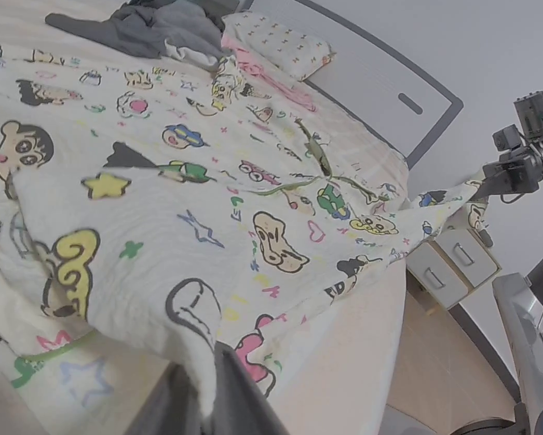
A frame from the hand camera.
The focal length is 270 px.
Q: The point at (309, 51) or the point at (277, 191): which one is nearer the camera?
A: point at (277, 191)
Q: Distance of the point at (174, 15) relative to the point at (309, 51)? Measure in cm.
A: 109.2
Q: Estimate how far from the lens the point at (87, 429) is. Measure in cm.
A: 5.8
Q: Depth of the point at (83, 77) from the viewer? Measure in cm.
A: 22.0
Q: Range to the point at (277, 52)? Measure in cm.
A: 130.2
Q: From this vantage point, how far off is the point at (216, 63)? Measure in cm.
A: 49.7
